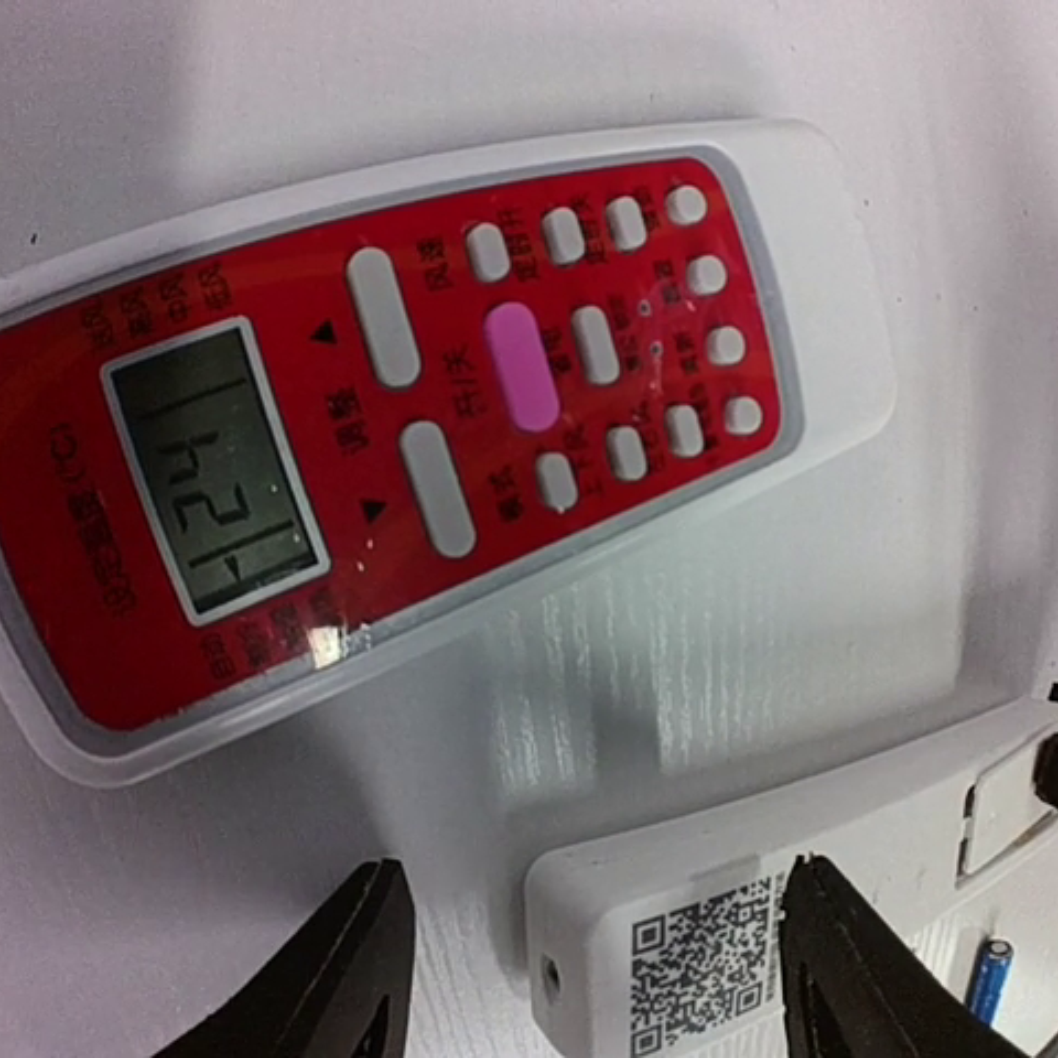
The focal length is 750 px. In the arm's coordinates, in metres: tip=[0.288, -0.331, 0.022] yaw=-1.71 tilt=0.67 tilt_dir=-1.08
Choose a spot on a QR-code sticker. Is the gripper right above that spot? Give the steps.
QR-code sticker: at (699, 992)
Going straight down, the gripper lands at: (592, 904)
Offset right in the image ≈ 0.014 m
Offset up in the image ≈ -0.017 m
Image right, in the arm's axes = (cos(yaw), sin(yaw)) = (cos(-1.71), sin(-1.71)) = (-0.139, -0.990)
Image up, in the arm's axes = (-sin(yaw), cos(yaw)) = (0.990, -0.139)
Move = offset right × image right + offset up × image up = 0.014 × (-0.139, -0.990) + (-0.017) × (0.990, -0.139) = (-0.019, -0.011) m
Target = tip + move = (0.288, -0.331) + (-0.019, -0.011) = (0.269, -0.342) m
Length of the move = √((-0.019)² + (-0.011)²) = 0.022 m
Lined up (within 0.02 m)? 0.022 ≥ 0.02, so no
